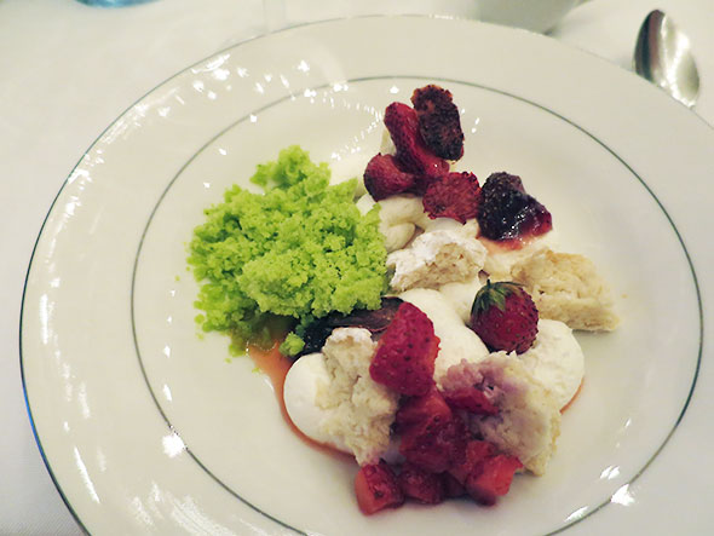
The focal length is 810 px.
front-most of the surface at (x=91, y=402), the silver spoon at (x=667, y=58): The surface at (x=91, y=402)
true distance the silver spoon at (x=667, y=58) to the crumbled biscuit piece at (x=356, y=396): 225 mm
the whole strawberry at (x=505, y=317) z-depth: 282 mm
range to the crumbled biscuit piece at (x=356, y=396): 269 mm
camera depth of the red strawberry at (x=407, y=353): 258 mm
